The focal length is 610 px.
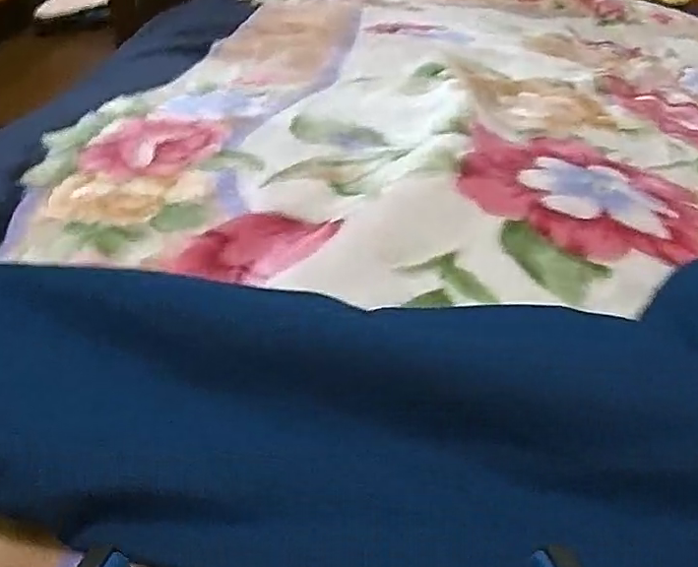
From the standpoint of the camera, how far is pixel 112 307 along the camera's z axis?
0.728 feet

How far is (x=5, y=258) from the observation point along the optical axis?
29.6 cm

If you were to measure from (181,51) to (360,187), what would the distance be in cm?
42.7

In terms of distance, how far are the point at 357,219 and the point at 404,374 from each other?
139 millimetres

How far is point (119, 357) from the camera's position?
20.8 centimetres

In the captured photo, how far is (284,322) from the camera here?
208 millimetres

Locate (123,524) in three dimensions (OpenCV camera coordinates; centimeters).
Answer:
(-6.7, 6.9, 16.1)

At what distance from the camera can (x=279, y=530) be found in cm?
15.8

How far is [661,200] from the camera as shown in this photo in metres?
0.38

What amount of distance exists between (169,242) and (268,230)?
0.05 meters

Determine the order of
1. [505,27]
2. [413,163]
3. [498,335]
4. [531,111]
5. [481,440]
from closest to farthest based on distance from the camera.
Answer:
[481,440], [498,335], [413,163], [531,111], [505,27]

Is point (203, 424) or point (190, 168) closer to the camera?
point (203, 424)

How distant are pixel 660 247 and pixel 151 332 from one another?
28.0cm

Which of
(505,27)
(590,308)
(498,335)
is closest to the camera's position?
(498,335)

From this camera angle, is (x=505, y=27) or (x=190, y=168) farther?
(x=505, y=27)

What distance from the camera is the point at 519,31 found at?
854 millimetres

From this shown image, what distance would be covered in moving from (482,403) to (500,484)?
27 millimetres

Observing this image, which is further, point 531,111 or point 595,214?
point 531,111

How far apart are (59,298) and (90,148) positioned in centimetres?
23.5

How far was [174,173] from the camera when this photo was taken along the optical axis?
0.38 metres

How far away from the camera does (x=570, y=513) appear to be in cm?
15.8

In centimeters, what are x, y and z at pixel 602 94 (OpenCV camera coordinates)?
(27.3, -21.6, 60.4)

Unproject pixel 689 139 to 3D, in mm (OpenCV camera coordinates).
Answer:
(332, -156, 524)
